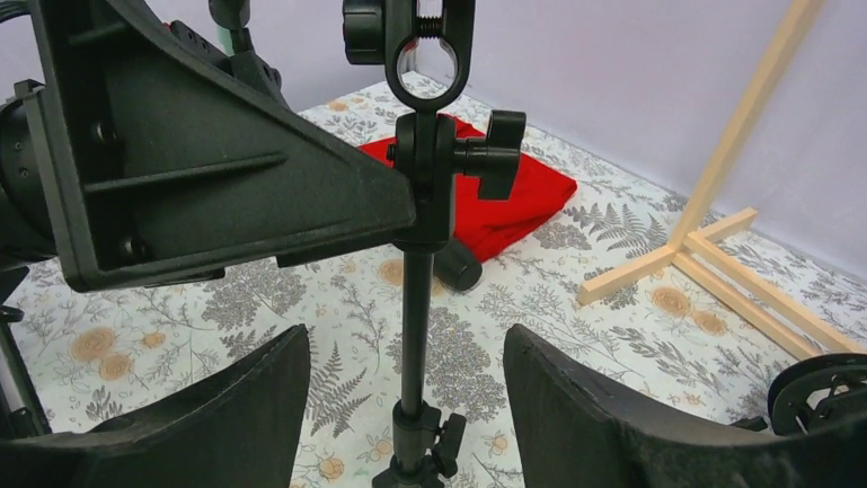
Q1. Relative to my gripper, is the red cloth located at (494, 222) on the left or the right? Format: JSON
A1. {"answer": "right"}

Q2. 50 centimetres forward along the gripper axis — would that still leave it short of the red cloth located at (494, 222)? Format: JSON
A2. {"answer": false}

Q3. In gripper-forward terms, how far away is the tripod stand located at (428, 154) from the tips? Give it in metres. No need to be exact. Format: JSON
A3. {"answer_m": 0.03}

